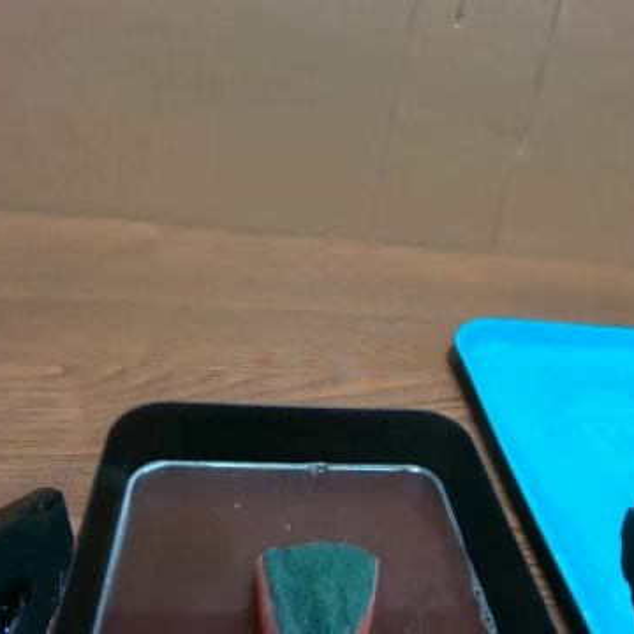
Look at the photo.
Forward distance along the approach axis, fingertips to the black tray at (184, 432) in cm? Leave out the unit.
Answer:
17.6
If I'm the end effector, what's the offset to the sponge from my fingertips in cm? Leave out the unit. Positive means right and down and forward.
Answer:
(-1.3, 13.1, 9.6)
The black tray at (184, 432) is on the left or the right of the end effector?
Answer:
left
